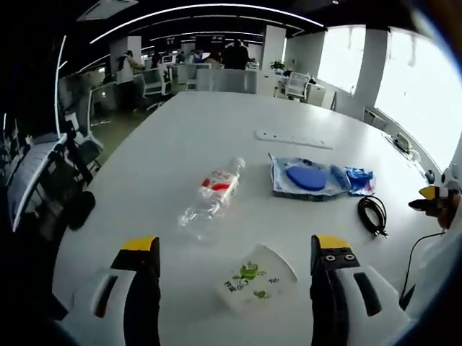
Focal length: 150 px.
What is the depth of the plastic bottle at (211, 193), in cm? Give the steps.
Actual size ≈ 5.1 cm
Edges: (200, 187), (229, 203)
Size in pixels = sqrt((229 - 200)^2 + (203 - 187)^2) = 33 px
Distance from the camera = focal length * actual size / size in pixels = 150 * 5.1 / 33 = 23.2 cm
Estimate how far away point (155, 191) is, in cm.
27.9
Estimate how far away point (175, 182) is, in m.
0.302
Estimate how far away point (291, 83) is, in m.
2.687
